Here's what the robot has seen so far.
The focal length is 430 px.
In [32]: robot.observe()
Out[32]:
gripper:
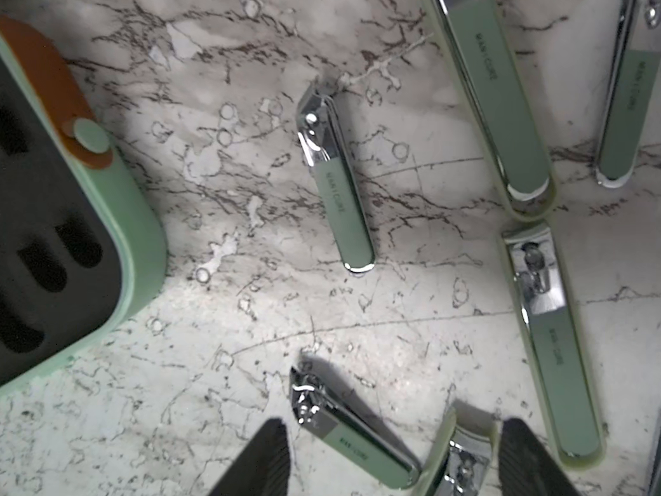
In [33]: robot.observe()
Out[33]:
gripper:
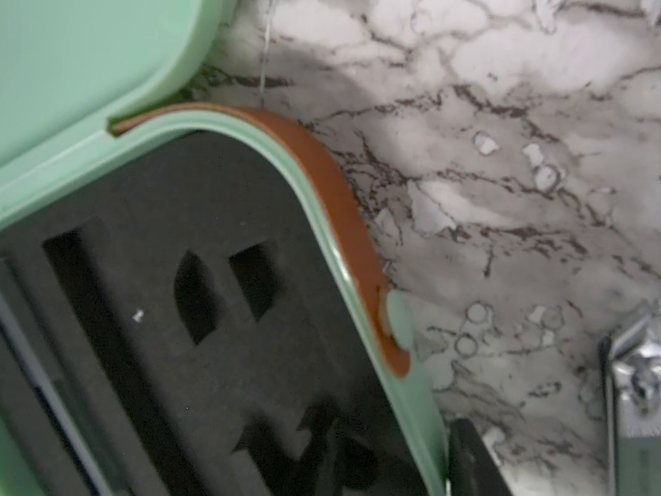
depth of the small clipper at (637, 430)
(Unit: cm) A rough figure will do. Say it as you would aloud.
Eight centimetres.
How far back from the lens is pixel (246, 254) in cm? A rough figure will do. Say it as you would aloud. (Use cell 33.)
Nine centimetres.
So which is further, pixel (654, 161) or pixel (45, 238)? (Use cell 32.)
Pixel (45, 238).
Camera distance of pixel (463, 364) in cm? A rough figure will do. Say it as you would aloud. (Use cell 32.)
Fifteen centimetres.
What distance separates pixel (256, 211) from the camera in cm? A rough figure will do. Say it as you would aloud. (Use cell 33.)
Nine centimetres.
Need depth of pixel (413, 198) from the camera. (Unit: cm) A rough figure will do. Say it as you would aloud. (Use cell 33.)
Nine centimetres.
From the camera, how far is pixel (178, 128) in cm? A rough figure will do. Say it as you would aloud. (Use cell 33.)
Eight centimetres.
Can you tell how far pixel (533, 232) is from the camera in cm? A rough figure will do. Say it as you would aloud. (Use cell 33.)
Nine centimetres.
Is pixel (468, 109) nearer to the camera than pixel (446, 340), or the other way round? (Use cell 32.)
Pixel (468, 109).
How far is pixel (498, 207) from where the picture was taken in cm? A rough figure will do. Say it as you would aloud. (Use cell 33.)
Nine centimetres.
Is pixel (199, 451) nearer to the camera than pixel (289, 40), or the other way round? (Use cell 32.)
Pixel (289, 40).
